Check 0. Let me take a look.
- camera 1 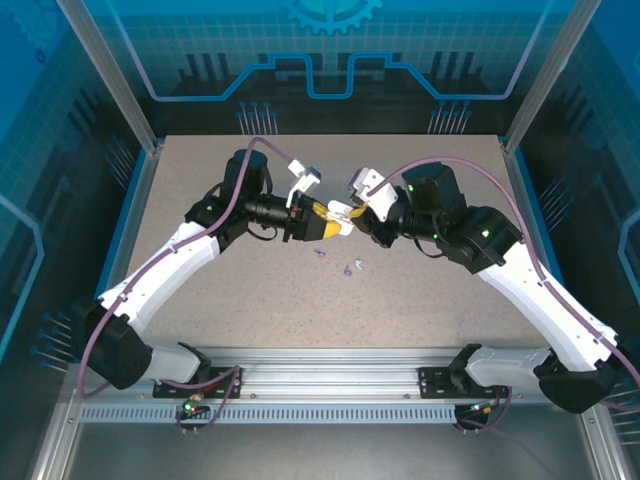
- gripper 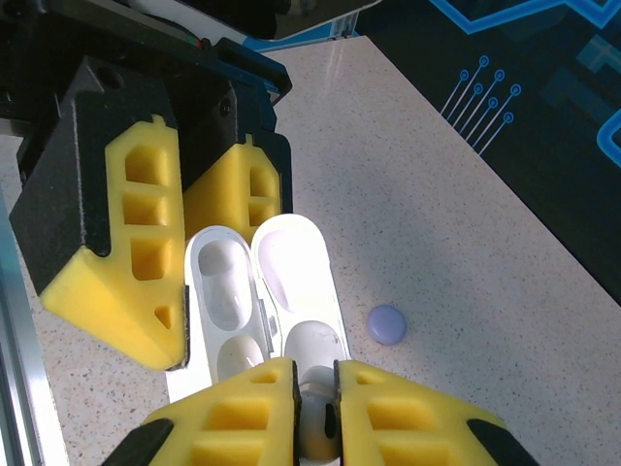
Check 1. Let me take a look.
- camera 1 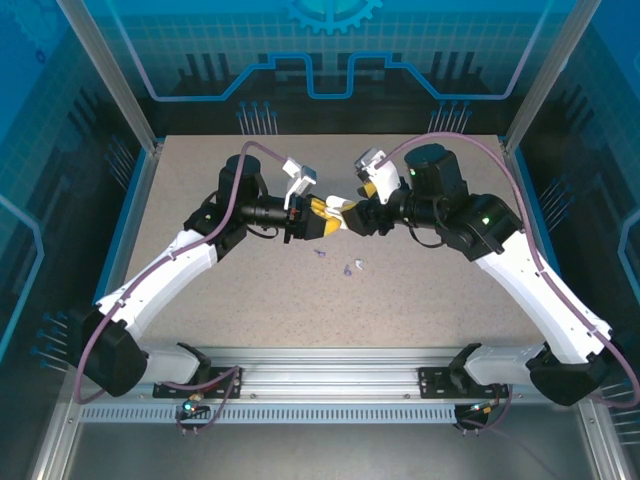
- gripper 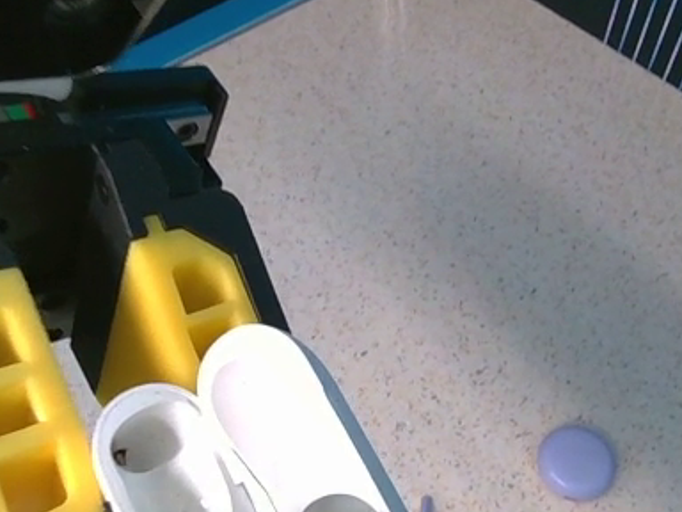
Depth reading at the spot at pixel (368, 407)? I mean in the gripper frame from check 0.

6.7 cm

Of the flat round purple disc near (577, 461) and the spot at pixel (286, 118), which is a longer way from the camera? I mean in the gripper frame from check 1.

The spot at pixel (286, 118)

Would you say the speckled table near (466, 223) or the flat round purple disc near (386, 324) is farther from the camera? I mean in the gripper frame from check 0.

The speckled table

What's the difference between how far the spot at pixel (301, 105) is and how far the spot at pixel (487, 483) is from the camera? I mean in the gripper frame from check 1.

23.6 cm

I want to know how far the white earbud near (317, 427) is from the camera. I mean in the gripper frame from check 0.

8.3 cm

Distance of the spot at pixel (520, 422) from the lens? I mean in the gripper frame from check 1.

47.6 cm

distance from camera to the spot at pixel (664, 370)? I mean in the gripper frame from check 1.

49.2 cm

